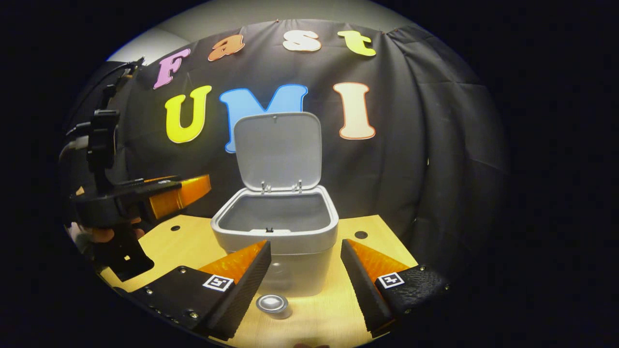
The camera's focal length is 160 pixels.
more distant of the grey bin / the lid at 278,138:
the grey bin
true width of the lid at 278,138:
190 millimeters
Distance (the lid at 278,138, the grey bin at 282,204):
175 millimeters
